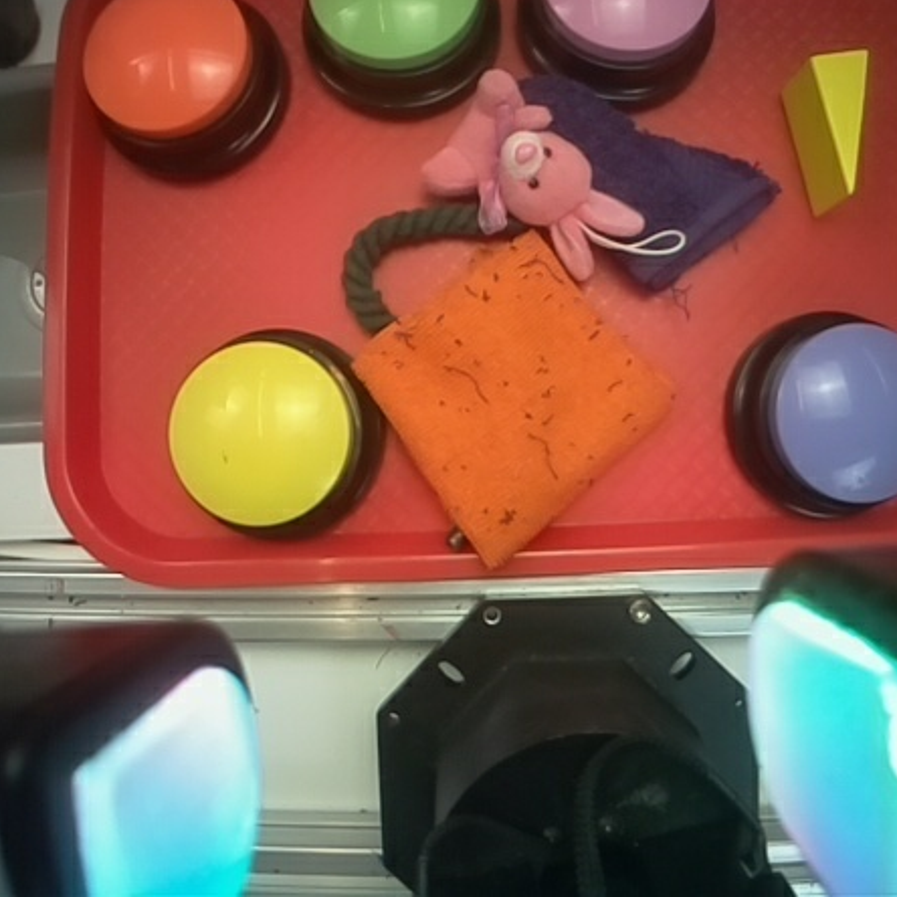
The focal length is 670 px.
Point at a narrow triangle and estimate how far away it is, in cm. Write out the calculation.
Location: (837, 120)
Endpoints: (815, 215), (827, 53)
Size in the image = sqrt((827 - 815)^2 + (215 - 53)^2) = 162 px
Physical size: about 6.6 cm
Distance = focal length * physical size / size in the image = 670 * 6.6 / 162 = 27.3 cm
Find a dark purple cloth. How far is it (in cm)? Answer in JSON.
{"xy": [673, 190], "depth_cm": 27.2}
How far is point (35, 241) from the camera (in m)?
0.290
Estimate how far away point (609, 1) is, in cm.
26.2
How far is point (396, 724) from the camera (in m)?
0.269
